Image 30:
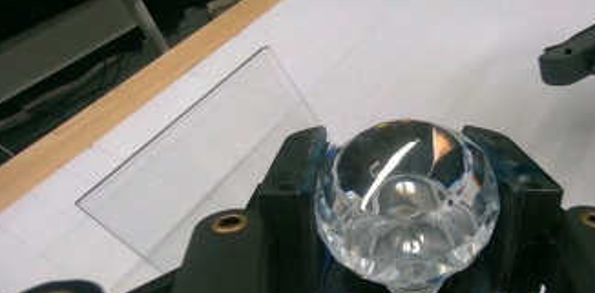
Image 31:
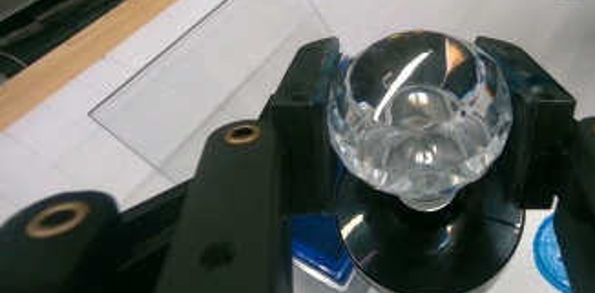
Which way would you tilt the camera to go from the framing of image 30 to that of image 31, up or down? down
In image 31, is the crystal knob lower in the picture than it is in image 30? no
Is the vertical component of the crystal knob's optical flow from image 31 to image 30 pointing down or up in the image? down
